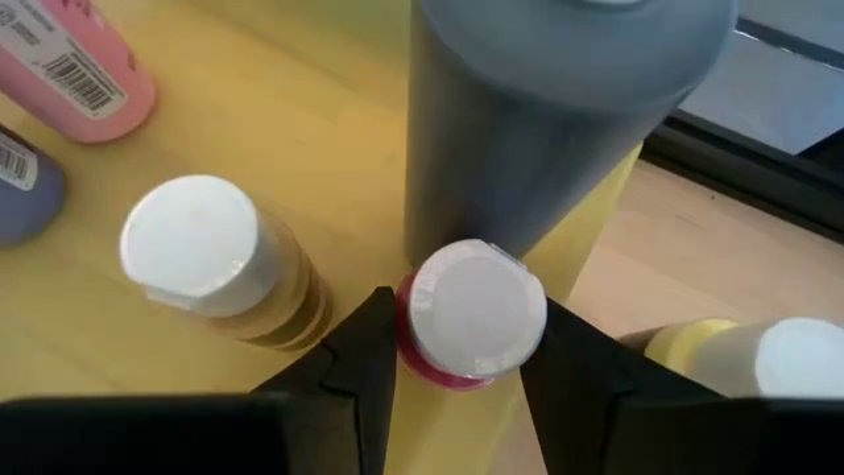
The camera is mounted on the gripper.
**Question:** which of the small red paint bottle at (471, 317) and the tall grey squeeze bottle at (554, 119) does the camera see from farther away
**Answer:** The small red paint bottle

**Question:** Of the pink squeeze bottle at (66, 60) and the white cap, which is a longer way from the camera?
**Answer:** The pink squeeze bottle

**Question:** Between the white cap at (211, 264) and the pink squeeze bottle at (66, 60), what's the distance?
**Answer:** 13.5 cm

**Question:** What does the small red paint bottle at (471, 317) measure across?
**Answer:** 2.7 cm

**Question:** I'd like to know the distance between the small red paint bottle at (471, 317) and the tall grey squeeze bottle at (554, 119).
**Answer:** 4.0 cm

